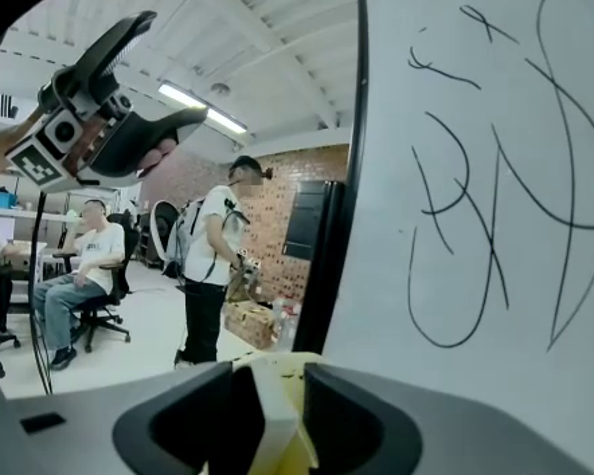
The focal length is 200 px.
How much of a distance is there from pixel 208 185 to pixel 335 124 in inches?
104.27

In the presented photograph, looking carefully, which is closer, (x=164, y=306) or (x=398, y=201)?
(x=398, y=201)

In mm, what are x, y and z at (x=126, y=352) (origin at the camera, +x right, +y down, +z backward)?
(-1440, 966, -1209)

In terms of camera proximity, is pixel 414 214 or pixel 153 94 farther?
pixel 153 94

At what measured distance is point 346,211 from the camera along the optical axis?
188mm

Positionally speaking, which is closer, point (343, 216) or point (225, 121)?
point (343, 216)

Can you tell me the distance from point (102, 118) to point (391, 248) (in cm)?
30.2

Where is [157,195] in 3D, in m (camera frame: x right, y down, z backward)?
(-4.126, -1.380, -5.269)

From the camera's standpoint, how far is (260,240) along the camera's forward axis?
292.7 cm

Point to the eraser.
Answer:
[256,419]

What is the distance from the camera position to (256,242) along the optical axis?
295.5 cm

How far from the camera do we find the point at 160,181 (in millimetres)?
5314

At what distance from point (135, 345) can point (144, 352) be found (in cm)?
14.8

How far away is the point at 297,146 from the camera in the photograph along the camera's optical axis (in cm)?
282.9

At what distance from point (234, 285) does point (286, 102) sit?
2578 millimetres

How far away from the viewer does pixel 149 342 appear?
1.442 m

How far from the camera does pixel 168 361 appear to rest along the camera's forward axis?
1.291 metres

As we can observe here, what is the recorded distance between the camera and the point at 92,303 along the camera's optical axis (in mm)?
1065
